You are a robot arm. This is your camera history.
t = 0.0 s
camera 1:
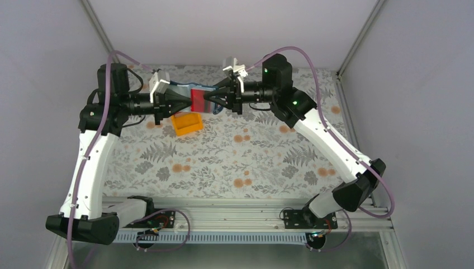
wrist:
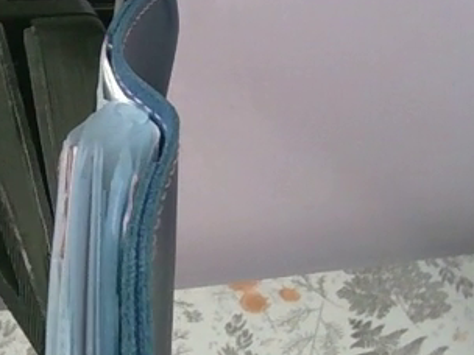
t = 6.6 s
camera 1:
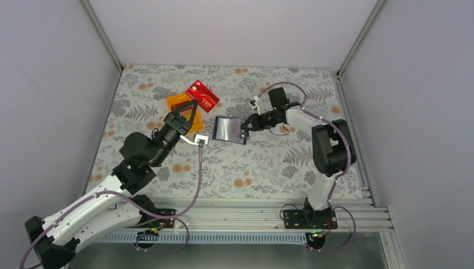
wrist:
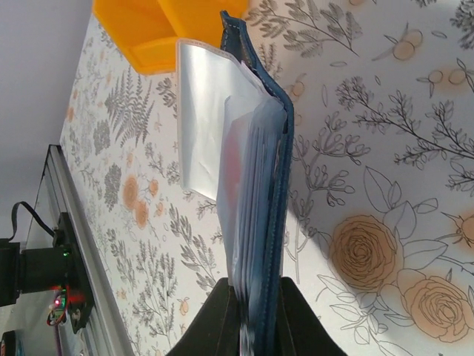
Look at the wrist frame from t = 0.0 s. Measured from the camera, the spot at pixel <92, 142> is 9.0 centimeters away.
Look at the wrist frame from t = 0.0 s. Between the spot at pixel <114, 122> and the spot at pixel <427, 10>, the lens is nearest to the spot at pixel <114, 122>.
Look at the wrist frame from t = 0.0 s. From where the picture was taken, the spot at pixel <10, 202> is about 13.5 centimeters away.
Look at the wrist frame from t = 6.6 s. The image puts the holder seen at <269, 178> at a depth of 8.2 centimeters.
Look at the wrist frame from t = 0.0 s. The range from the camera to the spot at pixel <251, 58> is 65.8 centimeters.
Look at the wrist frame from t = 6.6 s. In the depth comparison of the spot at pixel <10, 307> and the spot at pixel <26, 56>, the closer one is the spot at pixel <26, 56>.
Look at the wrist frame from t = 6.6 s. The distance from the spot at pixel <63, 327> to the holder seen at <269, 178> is 56.4 centimeters.
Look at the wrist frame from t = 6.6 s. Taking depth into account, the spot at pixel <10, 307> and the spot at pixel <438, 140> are 104.6 centimeters apart.
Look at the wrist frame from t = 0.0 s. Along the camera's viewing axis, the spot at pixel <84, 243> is 8.4 centimeters out.
